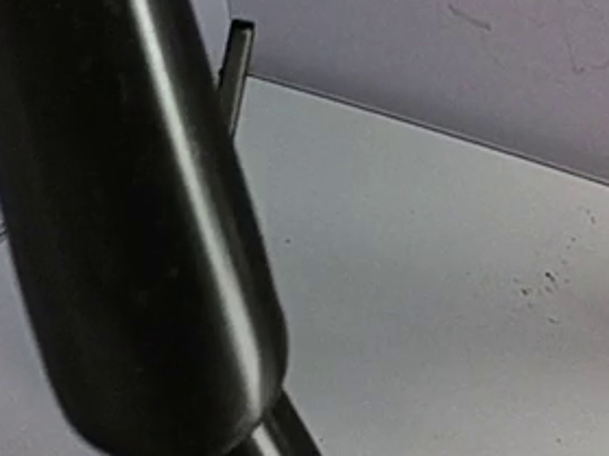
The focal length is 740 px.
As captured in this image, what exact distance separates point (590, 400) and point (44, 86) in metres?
0.45

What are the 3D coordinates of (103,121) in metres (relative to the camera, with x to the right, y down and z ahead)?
(-0.021, -0.011, 0.074)

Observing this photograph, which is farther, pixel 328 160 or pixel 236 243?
pixel 328 160

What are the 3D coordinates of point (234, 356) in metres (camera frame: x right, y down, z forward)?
(-0.007, 0.013, 0.075)

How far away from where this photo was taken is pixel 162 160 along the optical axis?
2.93 inches

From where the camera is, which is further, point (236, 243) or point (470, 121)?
point (470, 121)

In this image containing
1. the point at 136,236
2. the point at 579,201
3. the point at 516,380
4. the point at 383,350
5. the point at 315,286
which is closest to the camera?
the point at 136,236

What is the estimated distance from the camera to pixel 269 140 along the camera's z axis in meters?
0.72

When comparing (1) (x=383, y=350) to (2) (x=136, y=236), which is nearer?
(2) (x=136, y=236)

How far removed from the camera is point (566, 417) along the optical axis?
0.44 meters

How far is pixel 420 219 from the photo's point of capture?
604mm

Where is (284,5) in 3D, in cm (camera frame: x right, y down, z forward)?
(-2.1, -23.8, 77.1)

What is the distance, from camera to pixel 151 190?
7.4 centimetres

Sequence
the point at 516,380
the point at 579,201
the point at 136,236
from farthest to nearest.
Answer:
the point at 579,201, the point at 516,380, the point at 136,236

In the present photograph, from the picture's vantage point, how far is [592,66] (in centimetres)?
59.3

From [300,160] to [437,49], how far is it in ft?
0.55

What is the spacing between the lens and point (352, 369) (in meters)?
0.49

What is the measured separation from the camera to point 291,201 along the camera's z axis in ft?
2.09

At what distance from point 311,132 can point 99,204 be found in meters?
0.66

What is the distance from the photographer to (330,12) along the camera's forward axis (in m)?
0.74

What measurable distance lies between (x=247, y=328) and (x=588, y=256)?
0.52 m

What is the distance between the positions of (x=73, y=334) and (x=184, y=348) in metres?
0.01

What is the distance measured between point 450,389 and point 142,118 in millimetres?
423
